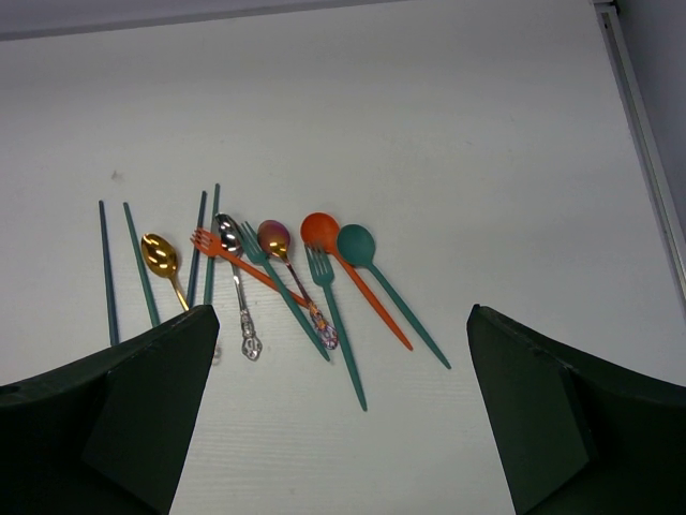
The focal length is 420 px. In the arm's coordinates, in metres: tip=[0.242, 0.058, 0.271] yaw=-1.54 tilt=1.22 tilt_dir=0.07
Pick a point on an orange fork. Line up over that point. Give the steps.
Orange fork: pixel (232, 255)
Spot straight below the gripper: (374, 378)
Gap right in the image ≈ -0.149 m
Gap up in the image ≈ 0.130 m
Image right, in the arm's axes = (cos(yaw), sin(yaw)) = (cos(-1.54), sin(-1.54)) = (0.031, -1.000)
Image up, in the arm's axes = (-sin(yaw), cos(yaw)) = (1.000, 0.031)
Move = gap right * image right + gap up * image up = -0.149 * (0.031, -1.000) + 0.130 * (1.000, 0.031) = (0.125, 0.153) m
Target = tip + move = (0.242, 0.058) + (0.125, 0.153) = (0.367, 0.211) m
Distance to move = sqrt(0.125^2 + 0.153^2) = 0.198 m
Already lined up (within 0.02 m)? 0.198 >= 0.02, so no
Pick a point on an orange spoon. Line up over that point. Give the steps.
Orange spoon: pixel (322, 229)
Spot straight below the gripper: (374, 378)
Gap right in the image ≈ -0.050 m
Gap up in the image ≈ 0.155 m
Image right, in the arm's axes = (cos(yaw), sin(yaw)) = (cos(-1.54), sin(-1.54)) = (0.031, -1.000)
Image up, in the arm's axes = (-sin(yaw), cos(yaw)) = (1.000, 0.031)
Move = gap right * image right + gap up * image up = -0.050 * (0.031, -1.000) + 0.155 * (1.000, 0.031) = (0.153, 0.055) m
Target = tip + move = (0.242, 0.058) + (0.153, 0.055) = (0.395, 0.113) m
Distance to move = sqrt(0.153^2 + 0.055^2) = 0.163 m
Already lined up (within 0.02 m)? 0.163 >= 0.02, so no
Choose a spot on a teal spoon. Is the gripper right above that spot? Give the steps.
Teal spoon: pixel (359, 245)
Spot straight below the gripper: (374, 378)
Gap right in the image ≈ -0.011 m
Gap up in the image ≈ 0.135 m
Image right, in the arm's axes = (cos(yaw), sin(yaw)) = (cos(-1.54), sin(-1.54)) = (0.031, -1.000)
Image up, in the arm's axes = (-sin(yaw), cos(yaw)) = (1.000, 0.031)
Move = gap right * image right + gap up * image up = -0.011 * (0.031, -1.000) + 0.135 * (1.000, 0.031) = (0.135, 0.015) m
Target = tip + move = (0.242, 0.058) + (0.135, 0.015) = (0.377, 0.073) m
Distance to move = sqrt(0.135^2 + 0.015^2) = 0.136 m
Lined up (within 0.02 m)? 0.136 >= 0.02, so no
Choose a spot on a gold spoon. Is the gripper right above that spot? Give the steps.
Gold spoon: pixel (161, 255)
Spot straight below the gripper: (374, 378)
Gap right in the image ≈ -0.227 m
Gap up in the image ≈ 0.130 m
Image right, in the arm's axes = (cos(yaw), sin(yaw)) = (cos(-1.54), sin(-1.54)) = (0.031, -1.000)
Image up, in the arm's axes = (-sin(yaw), cos(yaw)) = (1.000, 0.031)
Move = gap right * image right + gap up * image up = -0.227 * (0.031, -1.000) + 0.130 * (1.000, 0.031) = (0.123, 0.231) m
Target = tip + move = (0.242, 0.058) + (0.123, 0.231) = (0.365, 0.289) m
Distance to move = sqrt(0.123^2 + 0.231^2) = 0.262 m
Lined up (within 0.02 m)? 0.262 >= 0.02, so no
